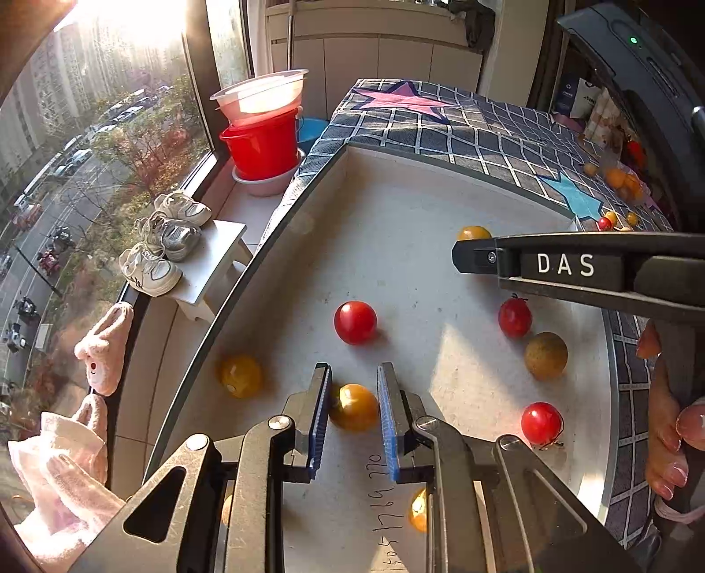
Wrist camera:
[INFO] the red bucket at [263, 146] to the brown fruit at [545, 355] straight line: 110.5 cm
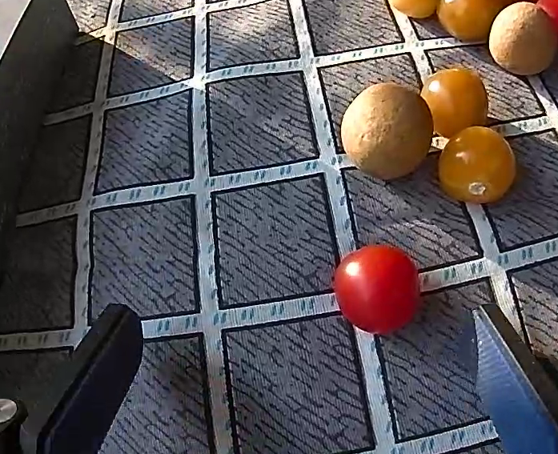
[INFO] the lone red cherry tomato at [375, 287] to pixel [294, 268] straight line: 2.8 cm
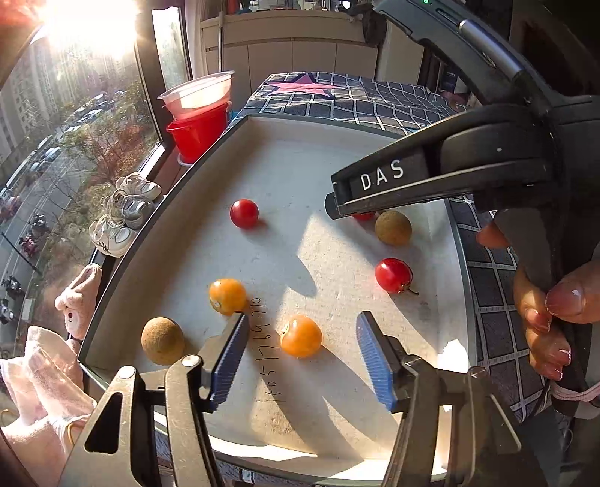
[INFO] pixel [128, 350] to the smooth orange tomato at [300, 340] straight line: 11.4 cm
